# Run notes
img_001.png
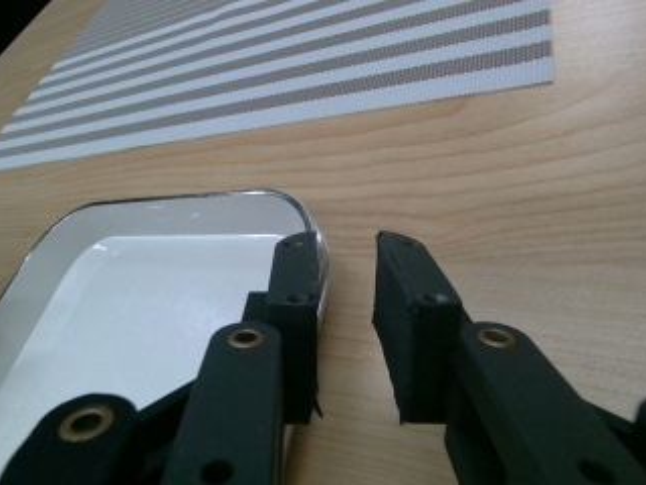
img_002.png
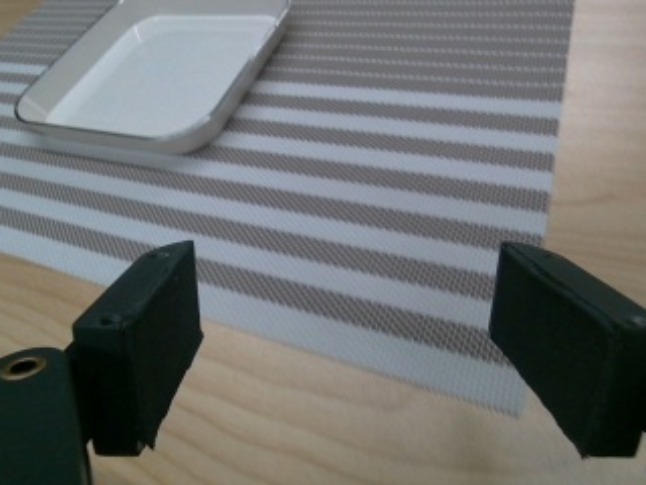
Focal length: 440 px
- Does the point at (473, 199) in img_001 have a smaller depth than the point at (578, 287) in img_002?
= no
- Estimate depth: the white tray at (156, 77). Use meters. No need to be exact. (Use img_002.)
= 0.29
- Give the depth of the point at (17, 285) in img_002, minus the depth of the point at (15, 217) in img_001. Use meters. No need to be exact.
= -0.09
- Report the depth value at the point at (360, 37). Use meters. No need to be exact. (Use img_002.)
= 0.27
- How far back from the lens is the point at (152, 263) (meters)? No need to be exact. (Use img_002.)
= 0.09
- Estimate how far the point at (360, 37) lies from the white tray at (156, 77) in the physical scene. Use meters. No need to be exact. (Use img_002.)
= 0.14
